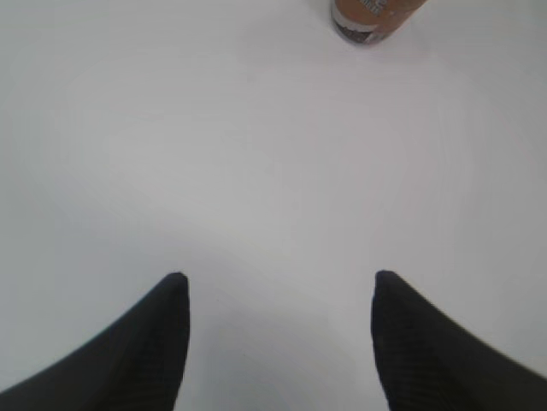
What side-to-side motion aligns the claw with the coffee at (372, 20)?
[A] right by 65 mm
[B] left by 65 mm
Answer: [A]
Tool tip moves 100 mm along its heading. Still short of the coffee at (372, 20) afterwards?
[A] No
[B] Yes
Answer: [B]
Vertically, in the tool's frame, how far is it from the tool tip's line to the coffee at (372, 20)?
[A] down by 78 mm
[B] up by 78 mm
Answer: [B]
